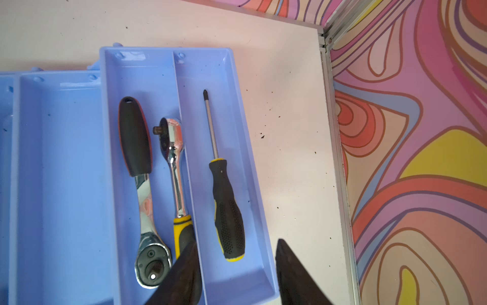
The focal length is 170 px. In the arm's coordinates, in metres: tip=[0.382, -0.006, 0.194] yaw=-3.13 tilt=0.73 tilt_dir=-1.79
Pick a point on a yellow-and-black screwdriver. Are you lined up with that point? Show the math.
Yellow-and-black screwdriver: pixel (227, 208)
Where the gripper would land, going straight down: (219, 231)
Gap right in the picture: about 0.006 m
Gap up in the picture: about 0.017 m
Picture right, in the arm's axes = (cos(yaw), sin(yaw)) = (cos(-3.13), sin(-3.13)) = (-1.000, -0.012)
Picture up, in the arm's axes = (-sin(yaw), cos(yaw)) = (0.012, -1.000)
Move = gap right * picture right + gap up * picture up = 0.006 * (-1.000, -0.012) + 0.017 * (0.012, -1.000) = (-0.006, -0.017) m
Target = tip + move = (0.382, -0.006) + (-0.006, -0.017) = (0.376, -0.023) m
Length of the move = sqrt((-0.006)^2 + (-0.017)^2) = 0.018 m
Lined up (within 0.02 m)? 0.018 < 0.02, so yes
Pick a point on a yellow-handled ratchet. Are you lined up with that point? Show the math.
Yellow-handled ratchet: pixel (175, 163)
Where the gripper would land, going straight down: (219, 231)
Gap right in the picture: about -0.039 m
Gap up in the picture: about 0.053 m
Picture right, in the arm's axes = (cos(yaw), sin(yaw)) = (cos(-3.13), sin(-3.13)) = (-1.000, -0.012)
Picture up, in the arm's axes = (-sin(yaw), cos(yaw)) = (0.012, -1.000)
Move = gap right * picture right + gap up * picture up = -0.039 * (-1.000, -0.012) + 0.053 * (0.012, -1.000) = (0.040, -0.053) m
Target = tip + move = (0.382, -0.006) + (0.040, -0.053) = (0.422, -0.059) m
Length of the move = sqrt(0.040^2 + (-0.053)^2) = 0.066 m
Lined up (within 0.02 m)? 0.066 >= 0.02, so no
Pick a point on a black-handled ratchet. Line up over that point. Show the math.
Black-handled ratchet: pixel (136, 137)
Where the gripper would land, going straight down: (219, 231)
Gap right in the picture: about -0.073 m
Gap up in the picture: about 0.073 m
Picture right, in the arm's axes = (cos(yaw), sin(yaw)) = (cos(-3.13), sin(-3.13)) = (-1.000, -0.012)
Picture up, in the arm's axes = (-sin(yaw), cos(yaw)) = (0.012, -1.000)
Move = gap right * picture right + gap up * picture up = -0.073 * (-1.000, -0.012) + 0.073 * (0.012, -1.000) = (0.074, -0.072) m
Target = tip + move = (0.382, -0.006) + (0.074, -0.072) = (0.456, -0.078) m
Length of the move = sqrt(0.074^2 + (-0.072)^2) = 0.103 m
Already lined up (within 0.02 m)? 0.103 >= 0.02, so no
